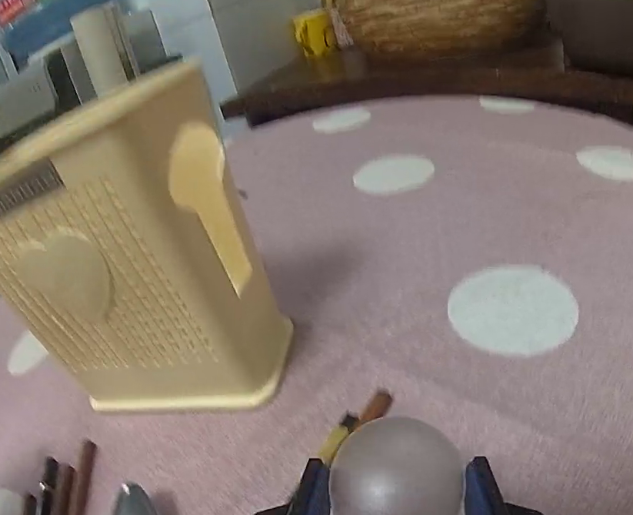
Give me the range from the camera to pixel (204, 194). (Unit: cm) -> 19.5 centimeters
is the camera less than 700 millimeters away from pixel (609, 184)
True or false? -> true
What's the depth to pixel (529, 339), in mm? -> 209 millimeters
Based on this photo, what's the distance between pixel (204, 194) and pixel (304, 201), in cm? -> 20.8 centimeters
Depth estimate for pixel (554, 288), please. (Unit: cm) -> 23.2 centimeters
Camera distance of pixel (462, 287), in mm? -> 254 millimeters
